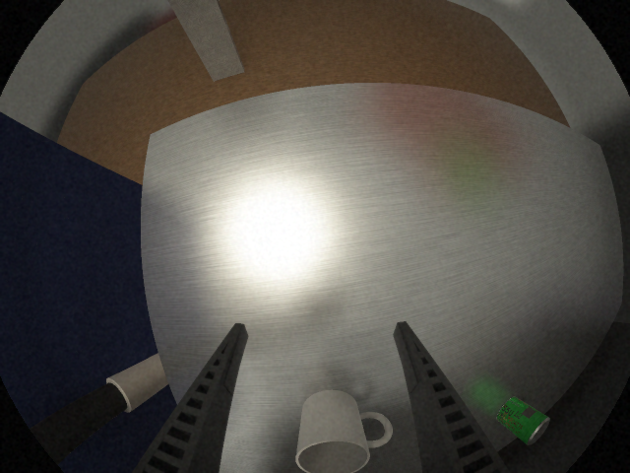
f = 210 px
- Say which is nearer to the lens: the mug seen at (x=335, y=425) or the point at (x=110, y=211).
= mug seen at (x=335, y=425)
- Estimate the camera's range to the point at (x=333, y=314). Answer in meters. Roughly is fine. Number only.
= 0.26
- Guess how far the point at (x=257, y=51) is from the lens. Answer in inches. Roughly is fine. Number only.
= 56
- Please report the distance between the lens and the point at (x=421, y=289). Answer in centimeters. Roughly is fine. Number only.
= 26
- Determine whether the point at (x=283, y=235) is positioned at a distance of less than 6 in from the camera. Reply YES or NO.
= NO
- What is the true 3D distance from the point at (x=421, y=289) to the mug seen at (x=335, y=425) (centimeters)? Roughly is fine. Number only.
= 21
